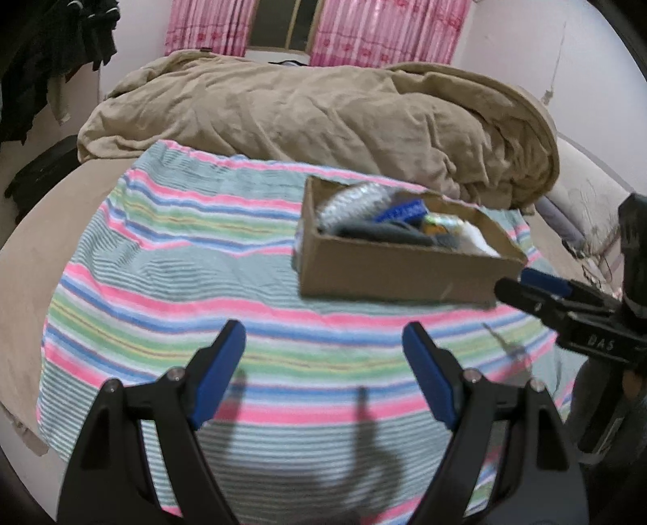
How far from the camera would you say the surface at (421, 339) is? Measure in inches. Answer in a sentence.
The camera is separated from the surface at (421, 339) by 3.8 inches.
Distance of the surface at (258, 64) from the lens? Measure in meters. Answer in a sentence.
The surface at (258, 64) has a depth from the camera of 0.525 meters.
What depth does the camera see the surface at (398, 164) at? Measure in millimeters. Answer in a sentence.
Looking through the camera, the surface at (398, 164) is about 408 millimeters away.
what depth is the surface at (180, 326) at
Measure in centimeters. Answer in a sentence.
The surface at (180, 326) has a depth from the camera of 17.5 centimeters.
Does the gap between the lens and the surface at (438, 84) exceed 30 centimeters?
Yes
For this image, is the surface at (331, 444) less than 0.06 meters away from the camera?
No
